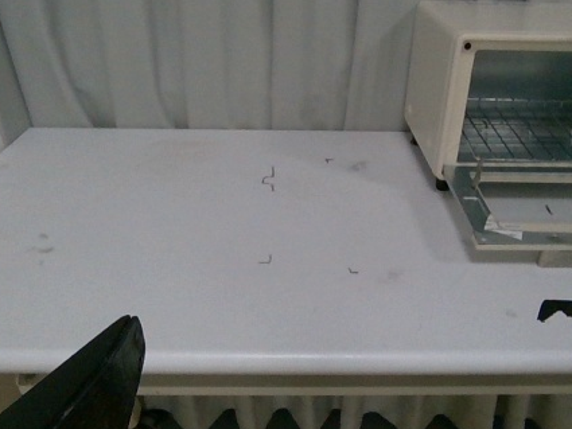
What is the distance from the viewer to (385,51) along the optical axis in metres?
0.745

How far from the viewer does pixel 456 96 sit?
0.588 m

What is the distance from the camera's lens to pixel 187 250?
1.852 feet

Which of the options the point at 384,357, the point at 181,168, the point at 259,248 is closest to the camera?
the point at 384,357

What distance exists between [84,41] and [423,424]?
806 millimetres

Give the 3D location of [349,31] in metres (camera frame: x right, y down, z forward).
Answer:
(0.088, -0.254, 0.739)

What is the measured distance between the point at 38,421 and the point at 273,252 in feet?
1.599

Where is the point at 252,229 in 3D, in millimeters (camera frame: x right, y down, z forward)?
(-37, 16, 600)

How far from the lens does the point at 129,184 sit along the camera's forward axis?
0.709m

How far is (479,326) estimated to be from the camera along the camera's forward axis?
0.466 metres

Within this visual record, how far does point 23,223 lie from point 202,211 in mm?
200

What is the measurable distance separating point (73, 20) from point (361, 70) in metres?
0.407

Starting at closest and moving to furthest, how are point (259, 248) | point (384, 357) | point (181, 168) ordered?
point (384, 357), point (259, 248), point (181, 168)

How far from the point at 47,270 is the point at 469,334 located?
40.4 centimetres

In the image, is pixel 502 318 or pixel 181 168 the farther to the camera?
pixel 181 168

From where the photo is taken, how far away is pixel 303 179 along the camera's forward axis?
2.350ft

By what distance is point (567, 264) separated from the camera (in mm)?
533

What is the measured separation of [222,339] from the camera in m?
0.456

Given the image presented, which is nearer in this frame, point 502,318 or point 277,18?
point 502,318

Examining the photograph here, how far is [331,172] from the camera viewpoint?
2.400ft

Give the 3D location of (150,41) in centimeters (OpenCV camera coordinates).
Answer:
(-19.1, -24.4, 75.6)

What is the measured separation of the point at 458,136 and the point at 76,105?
0.550 meters
